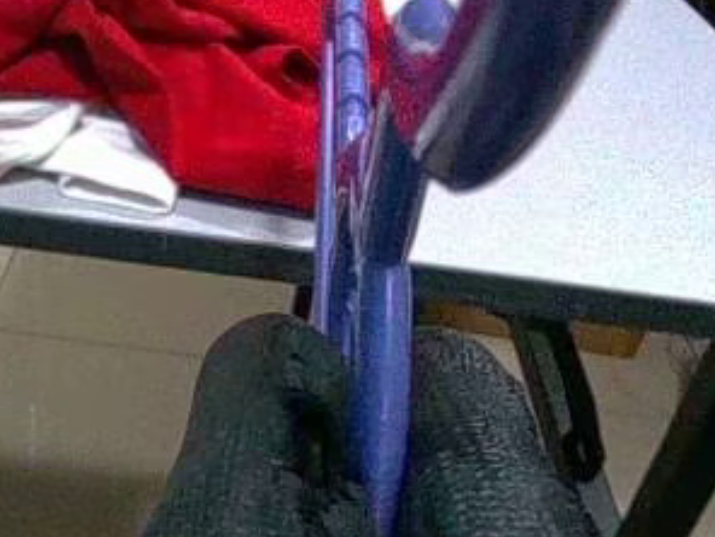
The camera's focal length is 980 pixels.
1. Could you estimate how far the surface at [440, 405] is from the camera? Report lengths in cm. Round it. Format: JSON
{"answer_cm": 8}
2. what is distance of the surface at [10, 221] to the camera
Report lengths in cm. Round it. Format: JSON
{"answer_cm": 33}
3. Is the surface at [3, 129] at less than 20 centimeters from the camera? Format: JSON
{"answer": false}
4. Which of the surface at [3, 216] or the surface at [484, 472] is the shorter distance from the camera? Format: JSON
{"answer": "surface at [484, 472]"}
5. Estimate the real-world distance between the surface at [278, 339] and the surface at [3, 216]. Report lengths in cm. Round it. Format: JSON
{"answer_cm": 27}
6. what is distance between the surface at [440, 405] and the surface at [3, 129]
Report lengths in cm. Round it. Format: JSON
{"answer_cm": 30}
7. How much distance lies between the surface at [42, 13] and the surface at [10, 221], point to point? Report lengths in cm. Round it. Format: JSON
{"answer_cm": 7}
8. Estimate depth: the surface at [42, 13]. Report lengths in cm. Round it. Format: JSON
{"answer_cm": 33}
